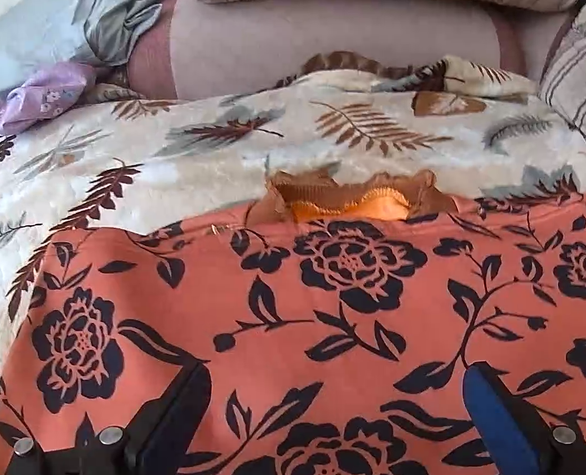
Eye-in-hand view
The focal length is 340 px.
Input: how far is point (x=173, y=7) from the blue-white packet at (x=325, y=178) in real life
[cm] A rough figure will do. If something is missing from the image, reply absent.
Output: absent
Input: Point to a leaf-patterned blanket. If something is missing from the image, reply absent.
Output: (x=168, y=150)
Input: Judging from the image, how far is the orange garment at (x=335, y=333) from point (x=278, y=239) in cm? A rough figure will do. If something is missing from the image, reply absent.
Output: ~8 cm
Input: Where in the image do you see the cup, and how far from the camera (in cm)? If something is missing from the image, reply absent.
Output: absent
